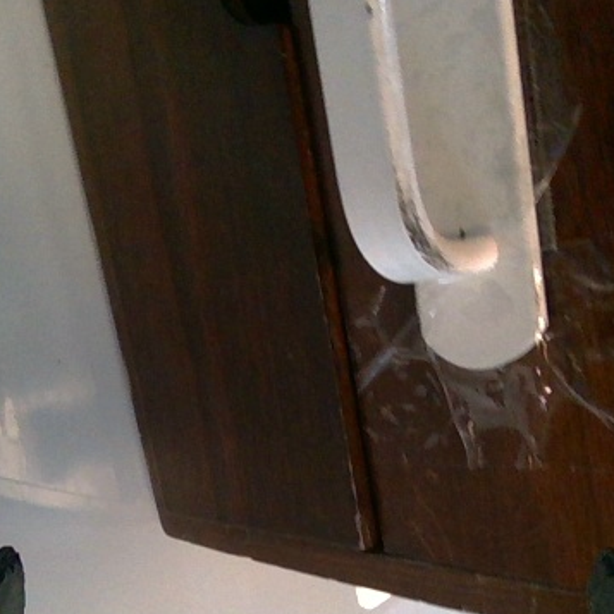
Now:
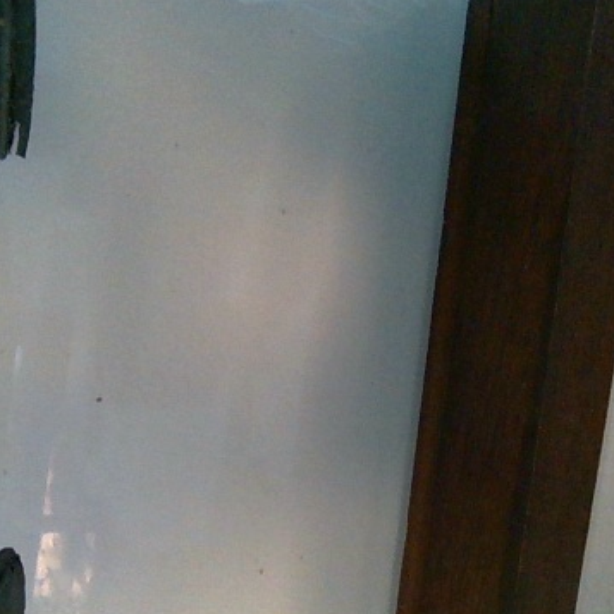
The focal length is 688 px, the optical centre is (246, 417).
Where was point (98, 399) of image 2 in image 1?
out of view
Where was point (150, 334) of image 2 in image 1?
out of view
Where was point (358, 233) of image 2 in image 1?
out of view
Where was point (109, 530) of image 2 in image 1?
out of view
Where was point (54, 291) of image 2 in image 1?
out of view
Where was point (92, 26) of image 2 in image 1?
out of view
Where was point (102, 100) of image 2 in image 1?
out of view
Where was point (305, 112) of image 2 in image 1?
out of view
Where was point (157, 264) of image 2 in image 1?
out of view
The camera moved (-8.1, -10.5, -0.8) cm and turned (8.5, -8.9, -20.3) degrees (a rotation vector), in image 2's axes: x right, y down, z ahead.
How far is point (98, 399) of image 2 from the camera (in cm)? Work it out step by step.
In image 1: out of view, so can't triangulate
Estimated depth ≈ 20.8 cm
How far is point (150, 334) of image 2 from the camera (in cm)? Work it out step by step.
In image 1: out of view, so can't triangulate
Estimated depth ≈ 21.4 cm
